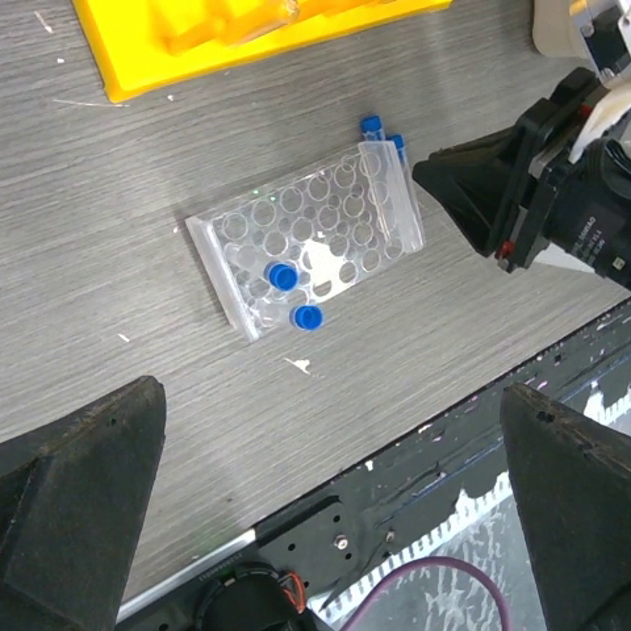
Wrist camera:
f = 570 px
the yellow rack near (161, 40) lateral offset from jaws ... Left by 4 inches
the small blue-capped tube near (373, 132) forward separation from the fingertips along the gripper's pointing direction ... 10 inches
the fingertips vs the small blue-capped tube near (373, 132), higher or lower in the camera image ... Lower
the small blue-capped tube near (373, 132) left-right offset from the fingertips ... Right by 1 inch
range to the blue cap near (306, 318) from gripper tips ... 6 inches
